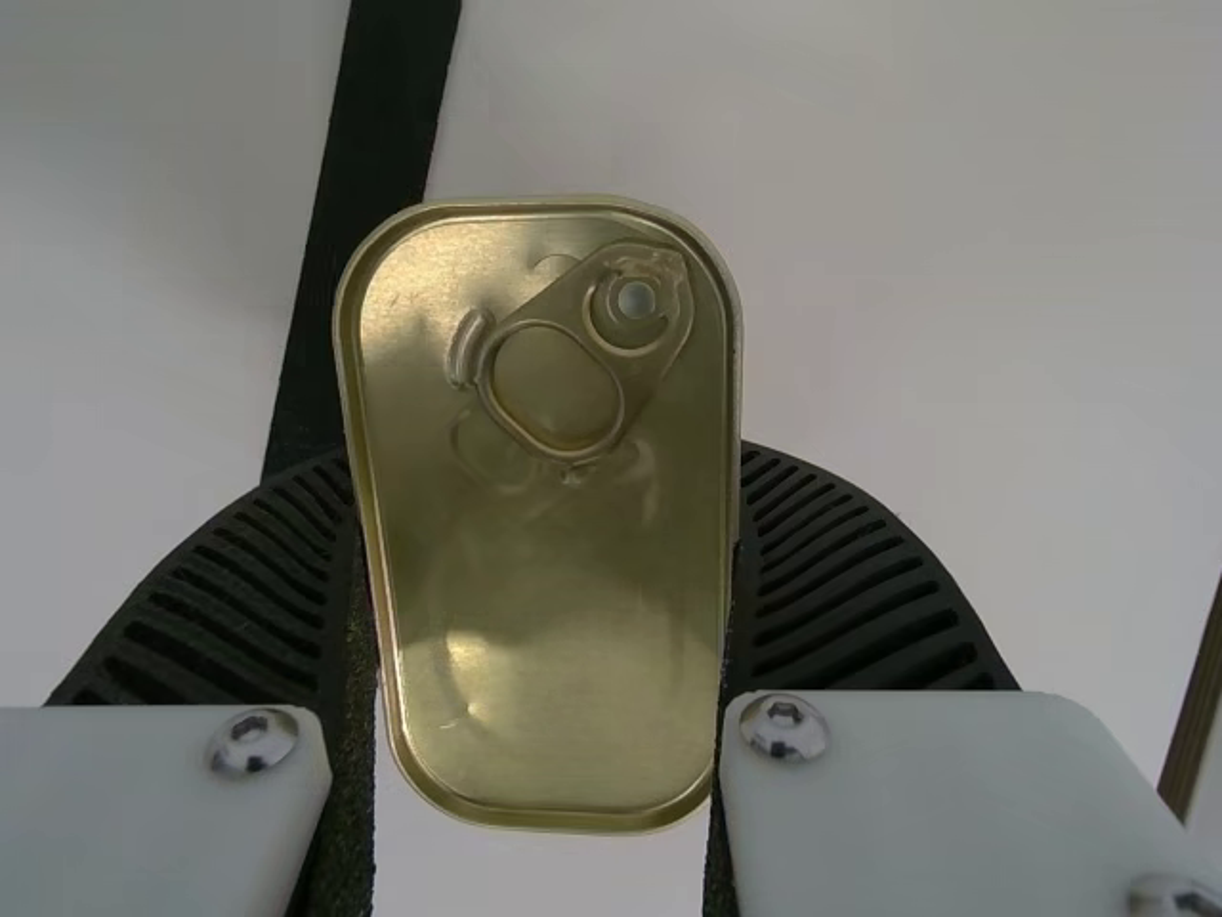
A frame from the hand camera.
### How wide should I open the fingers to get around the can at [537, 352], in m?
0.050 meters

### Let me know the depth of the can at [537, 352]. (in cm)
9.5 centimeters

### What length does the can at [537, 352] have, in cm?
8.7 centimeters

